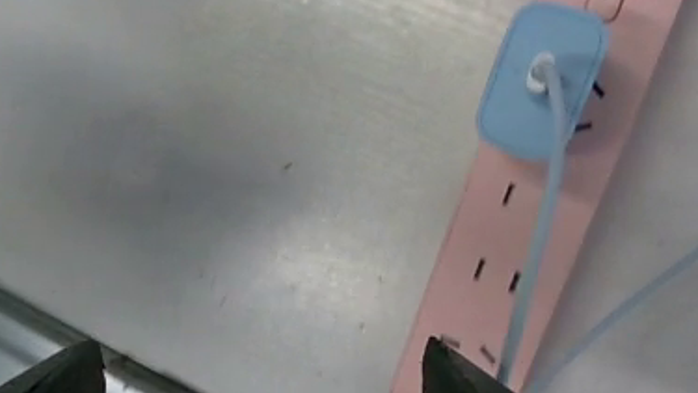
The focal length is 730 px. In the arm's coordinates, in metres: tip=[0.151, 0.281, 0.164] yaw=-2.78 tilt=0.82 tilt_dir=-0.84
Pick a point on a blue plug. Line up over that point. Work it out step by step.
Blue plug: at (516, 123)
Where the gripper would land: (416, 270)
Gap right in the picture ≈ 0.042 m
Gap up in the picture ≈ 0.052 m
Picture right, in the arm's axes = (cos(yaw), sin(yaw)) = (cos(-2.78), sin(-2.78)) = (-0.935, -0.354)
Picture up, in the arm's axes = (-sin(yaw), cos(yaw)) = (0.354, -0.935)
Move = gap right · picture right + gap up · picture up = 0.042 · (-0.935, -0.354) + 0.052 · (0.354, -0.935) = (-0.021, -0.063) m
Goal = tip + move = (0.151, 0.281) + (-0.021, -0.063) = (0.130, 0.218) m
Length of the move = √((-0.021)² + (-0.063)²) = 0.066 m
Lined up to begin with (within 0.02 m)? 0.066 ≥ 0.02, so no
